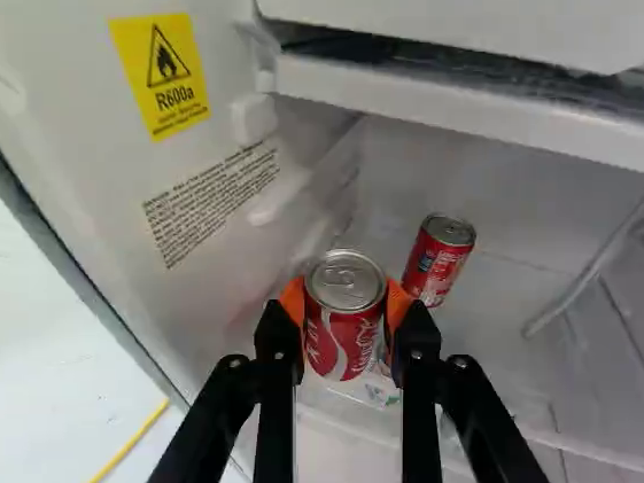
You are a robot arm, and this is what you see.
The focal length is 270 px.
Input: What distance is there between the yellow label at [162, 75] and point [448, 15] in cm?
Output: 9.6 cm
Input: camera to the red can at [343, 344] distance pls
(in cm)
Output: 18.5 cm
Input: Where along the depth axis is point [125, 283], counting from the camera in cm?
Output: 10.4 cm
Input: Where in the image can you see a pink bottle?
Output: not in frame
